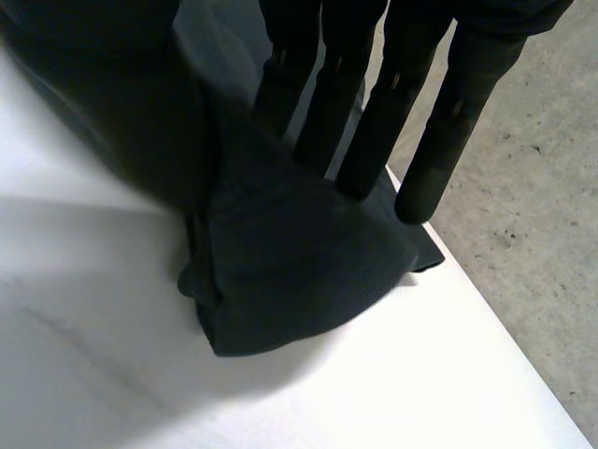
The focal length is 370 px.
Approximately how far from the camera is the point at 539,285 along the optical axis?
467 mm

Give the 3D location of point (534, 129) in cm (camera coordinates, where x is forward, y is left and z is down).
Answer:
(48.4, -31.7, -12.2)

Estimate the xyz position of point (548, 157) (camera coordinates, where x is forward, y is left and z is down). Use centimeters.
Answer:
(47.2, -32.8, -8.3)

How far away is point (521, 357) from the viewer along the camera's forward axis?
1.483 ft

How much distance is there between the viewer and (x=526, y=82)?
0.493m

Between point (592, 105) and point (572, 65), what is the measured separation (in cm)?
6.0

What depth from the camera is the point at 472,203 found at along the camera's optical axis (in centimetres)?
52.3

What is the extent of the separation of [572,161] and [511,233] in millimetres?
113

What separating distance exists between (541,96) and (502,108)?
47 mm

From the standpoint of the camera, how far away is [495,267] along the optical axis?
498 millimetres

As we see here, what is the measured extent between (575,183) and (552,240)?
7.5cm

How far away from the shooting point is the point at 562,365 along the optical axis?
447 millimetres

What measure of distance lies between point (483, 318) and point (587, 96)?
30.4 centimetres

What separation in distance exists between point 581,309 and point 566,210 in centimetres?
12.0

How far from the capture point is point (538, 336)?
18.24 inches

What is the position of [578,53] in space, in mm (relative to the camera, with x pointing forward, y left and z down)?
(461, -358, -212)

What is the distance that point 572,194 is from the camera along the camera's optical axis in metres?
0.455

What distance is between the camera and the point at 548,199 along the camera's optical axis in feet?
1.541
